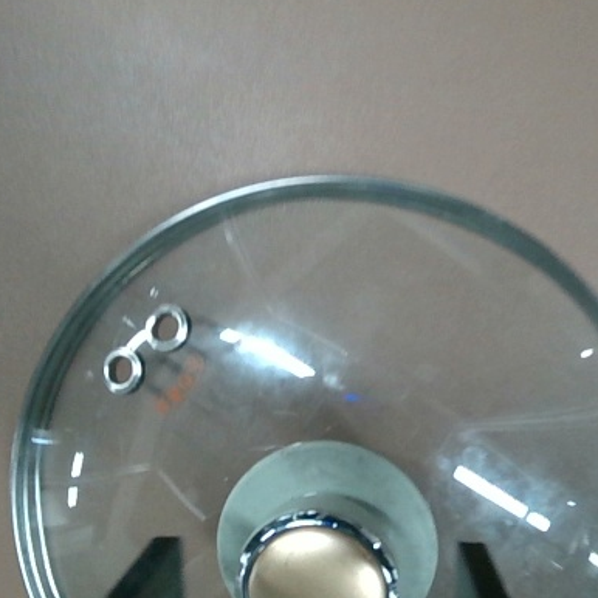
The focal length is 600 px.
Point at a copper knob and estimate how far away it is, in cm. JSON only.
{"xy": [318, 587], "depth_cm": 16.4}
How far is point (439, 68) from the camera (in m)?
0.203
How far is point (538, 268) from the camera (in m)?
0.211
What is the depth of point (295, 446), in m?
0.197
